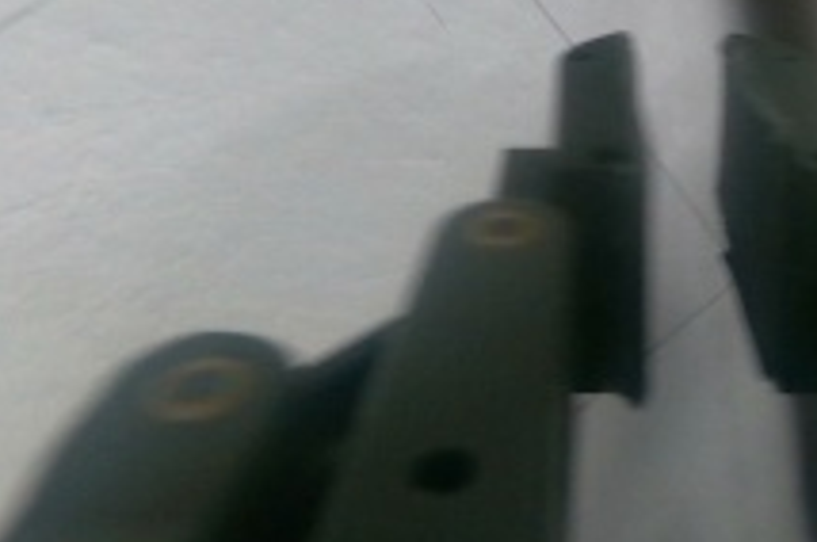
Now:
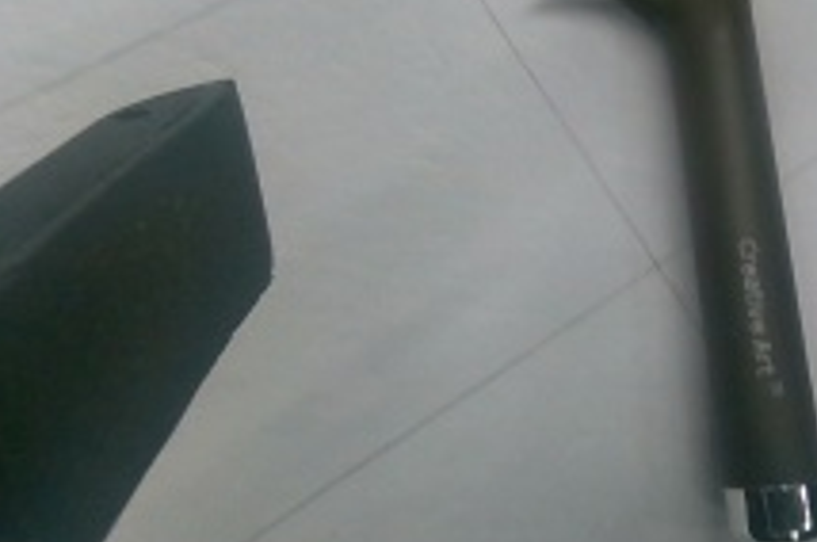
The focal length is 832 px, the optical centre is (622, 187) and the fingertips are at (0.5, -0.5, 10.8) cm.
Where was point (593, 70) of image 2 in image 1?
[636, 8]
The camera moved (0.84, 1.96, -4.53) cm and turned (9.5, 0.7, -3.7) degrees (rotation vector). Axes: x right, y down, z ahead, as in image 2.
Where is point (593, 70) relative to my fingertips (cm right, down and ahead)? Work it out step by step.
Match in image 1: (636, 8)
Lens distortion: small
Without the rotation = (636, 8) rotated by (-9.5, -0.7, 3.7) degrees = (633, 149)
Parallax in y = 149 − 70 = 79 px
Pixels from centre = 149 − 187 = -38 px
Depth = (focal length × move down − pixels from centre × move ahead) / parallax = (832 × 1.96 − (-38) × (-4.53)) / 79 = (1630.72 − 172.14) / 79 = 1458.58 / 79 = 18.5 cm
Right of the camera = (x − centre x) × depth / focal length = (593 − 622) × 18.5 / 832 = -0.6 cm
Down from the camera = (y − centre y) × depth / focal length = (70 − 187) × 18.5 / 832 = -2.6 cm
From the fingertips = (right, down, depth) − fingertips = (-0.6, -2.6, 18.5) − (0.5, -0.5, 10.8) = (-1.1, -2.1, 7.7) cm
Between the fingers? no
